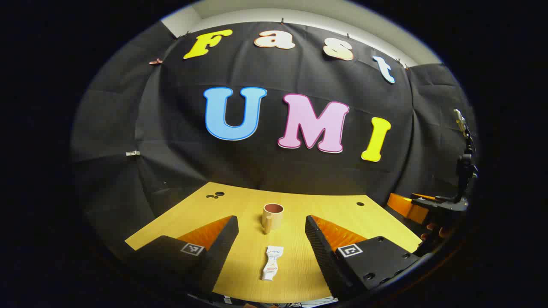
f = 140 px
camera distance: point (203, 202) less than point (360, 231)?
(A) Yes
(B) No
=> B
How far back from the lens is point (338, 151)?
(A) 51.2 in
(B) 26.7 in
=> B
From the camera, how far is point (254, 237)?
(A) 30.9 in
(B) 15.7 in
=> B
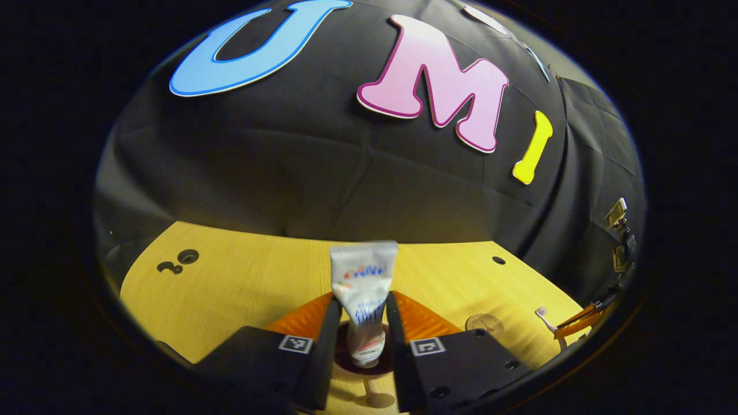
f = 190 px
camera distance: point (410, 226) less than point (243, 120)?
(A) No
(B) Yes
=> A
How far back from the lens is point (309, 125)?
(A) 9.6 in
(B) 73.8 in
(C) 37.4 in
(D) 18.9 in
=> A
From the camera, how far is point (343, 83)?
(A) 8.3 in
(B) 4.9 in
=> A
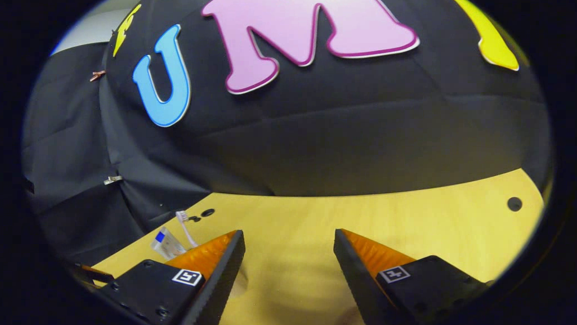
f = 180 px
camera distance: point (380, 75) less than point (145, 146)?
(A) Yes
(B) No
=> A
How far back from the lens is point (301, 266)?
(A) 2.3 in
(B) 10.1 in
(C) 21.2 in
(D) 4.8 in
=> B
From the camera, how far is point (399, 208)?
(A) 12.1 in
(B) 25.6 in
(C) 5.8 in
(D) 2.7 in
=> A
